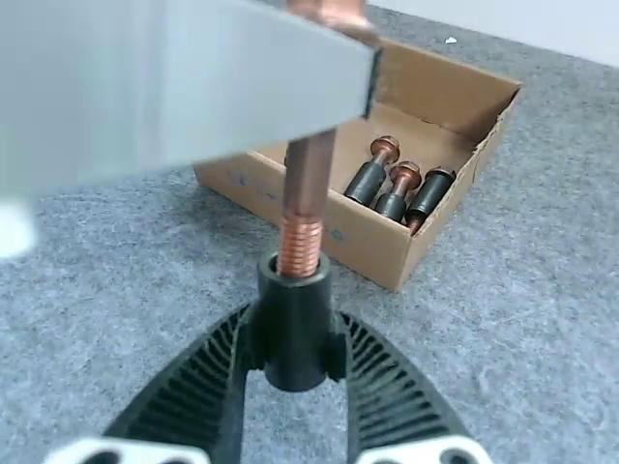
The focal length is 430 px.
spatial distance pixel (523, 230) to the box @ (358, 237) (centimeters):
11
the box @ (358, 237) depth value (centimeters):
22
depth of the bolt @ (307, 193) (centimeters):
9
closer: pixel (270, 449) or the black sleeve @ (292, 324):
black sleeve @ (292, 324)
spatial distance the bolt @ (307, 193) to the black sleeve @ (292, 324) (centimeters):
4
